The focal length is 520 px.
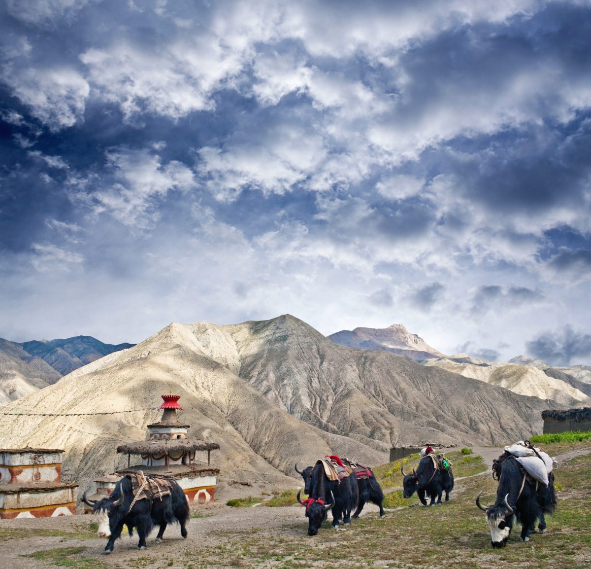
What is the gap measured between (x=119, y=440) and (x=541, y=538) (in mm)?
63470

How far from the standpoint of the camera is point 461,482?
2167 centimetres

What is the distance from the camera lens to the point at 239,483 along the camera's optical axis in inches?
1944

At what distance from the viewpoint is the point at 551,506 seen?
36.1 feet

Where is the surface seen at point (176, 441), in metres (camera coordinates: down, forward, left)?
(11.56, 38.66, 8.76)

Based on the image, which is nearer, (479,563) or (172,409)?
(479,563)

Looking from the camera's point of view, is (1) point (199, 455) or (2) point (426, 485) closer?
(2) point (426, 485)

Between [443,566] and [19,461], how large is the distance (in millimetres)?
31261

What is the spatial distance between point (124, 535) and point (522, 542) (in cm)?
1220

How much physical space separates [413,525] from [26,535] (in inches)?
521

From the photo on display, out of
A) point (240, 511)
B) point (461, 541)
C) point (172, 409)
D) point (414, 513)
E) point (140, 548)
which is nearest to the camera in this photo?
point (461, 541)

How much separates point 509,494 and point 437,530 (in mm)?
2524

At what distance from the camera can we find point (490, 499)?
15.8 m

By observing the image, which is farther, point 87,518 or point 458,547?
point 87,518

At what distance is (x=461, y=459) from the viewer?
2945 centimetres

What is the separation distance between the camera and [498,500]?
1033 cm

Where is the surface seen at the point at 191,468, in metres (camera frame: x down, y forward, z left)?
(13.20, 37.66, 7.44)

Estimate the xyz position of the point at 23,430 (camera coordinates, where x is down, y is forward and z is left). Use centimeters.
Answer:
(2004, 7225, 3746)

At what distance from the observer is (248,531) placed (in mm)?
14500

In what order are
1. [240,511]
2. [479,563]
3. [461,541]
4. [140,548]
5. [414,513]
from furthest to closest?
[240,511]
[414,513]
[140,548]
[461,541]
[479,563]

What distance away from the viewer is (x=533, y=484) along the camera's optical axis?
10.8 m

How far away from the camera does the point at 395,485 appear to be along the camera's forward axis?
26562mm

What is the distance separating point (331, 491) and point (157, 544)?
464cm
